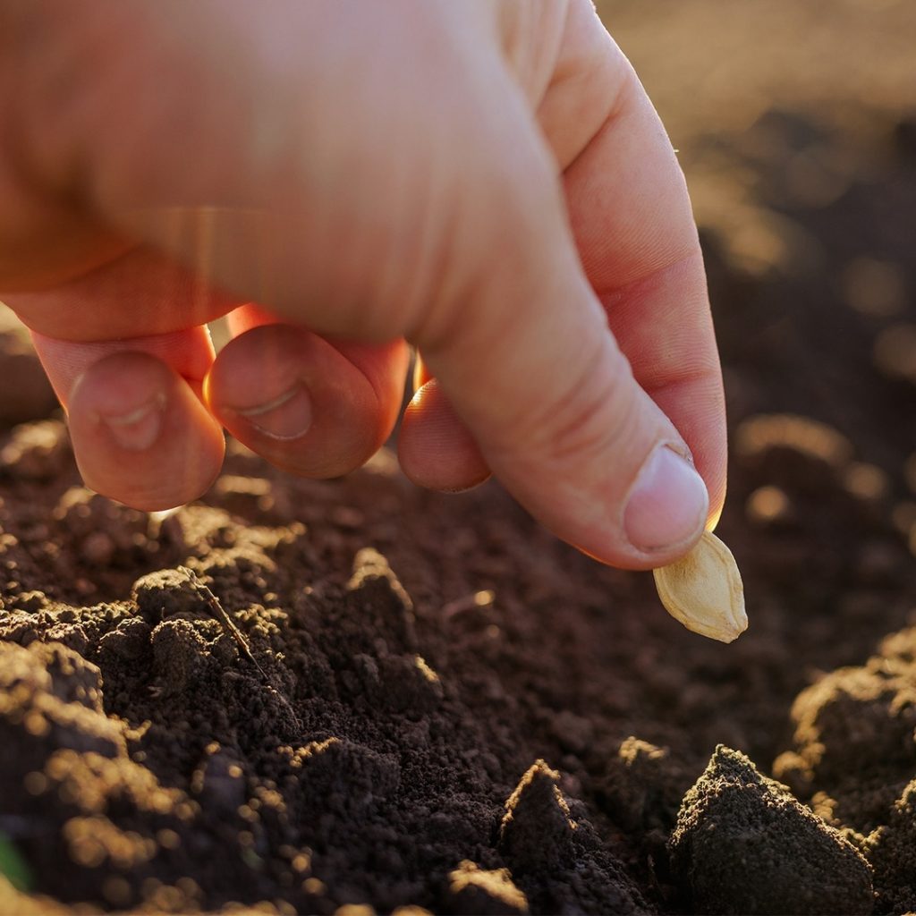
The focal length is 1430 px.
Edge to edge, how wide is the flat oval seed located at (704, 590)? About 0.012 m
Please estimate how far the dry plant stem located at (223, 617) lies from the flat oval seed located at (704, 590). About 0.066 m
